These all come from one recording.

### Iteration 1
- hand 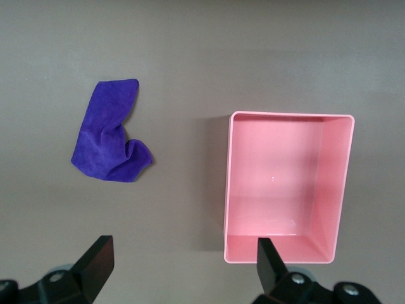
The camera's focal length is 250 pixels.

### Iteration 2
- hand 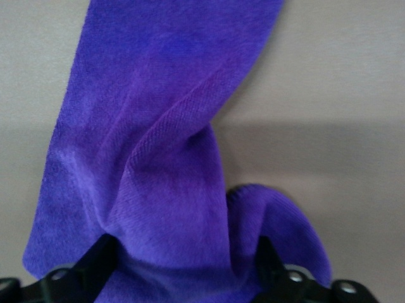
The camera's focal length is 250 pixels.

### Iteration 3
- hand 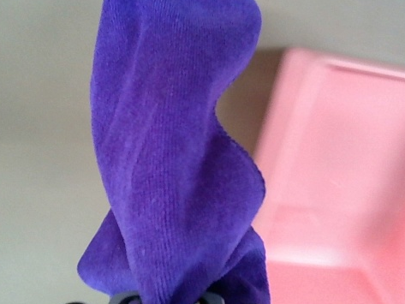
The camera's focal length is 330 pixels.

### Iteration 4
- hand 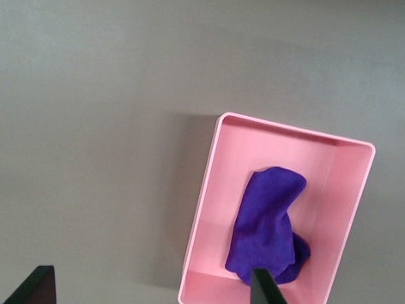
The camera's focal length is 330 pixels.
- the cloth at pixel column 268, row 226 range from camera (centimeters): 60
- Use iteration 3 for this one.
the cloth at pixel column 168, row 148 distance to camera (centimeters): 11
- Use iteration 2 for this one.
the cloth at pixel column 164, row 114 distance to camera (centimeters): 12
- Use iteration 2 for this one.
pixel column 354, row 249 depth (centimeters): 15
